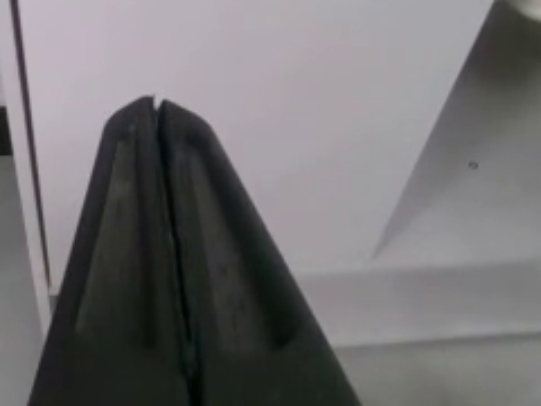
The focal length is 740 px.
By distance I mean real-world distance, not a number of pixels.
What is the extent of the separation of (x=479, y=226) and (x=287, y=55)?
29.9 centimetres

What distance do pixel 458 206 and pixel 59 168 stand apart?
358mm

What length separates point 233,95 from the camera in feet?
1.48

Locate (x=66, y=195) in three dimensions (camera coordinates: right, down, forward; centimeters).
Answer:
(-13.9, -0.4, 48.7)

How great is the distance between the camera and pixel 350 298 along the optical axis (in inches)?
28.83

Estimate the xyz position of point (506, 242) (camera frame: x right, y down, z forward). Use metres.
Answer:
(0.186, 0.031, 0.662)

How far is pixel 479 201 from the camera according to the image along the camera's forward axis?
68.0 centimetres

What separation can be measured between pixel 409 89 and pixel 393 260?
19.2 centimetres

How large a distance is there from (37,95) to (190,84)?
91 mm

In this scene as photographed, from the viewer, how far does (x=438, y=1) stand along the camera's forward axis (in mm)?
434

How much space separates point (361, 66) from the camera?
18.09 inches

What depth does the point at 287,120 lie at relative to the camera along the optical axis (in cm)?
48.1

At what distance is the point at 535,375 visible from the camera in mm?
763

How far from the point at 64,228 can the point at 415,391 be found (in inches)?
14.96

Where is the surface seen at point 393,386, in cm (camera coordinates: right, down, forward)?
(10.6, 16.8, 72.6)

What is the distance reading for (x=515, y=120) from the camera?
0.74m

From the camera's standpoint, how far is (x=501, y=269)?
2.566 feet

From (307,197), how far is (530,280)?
0.33m
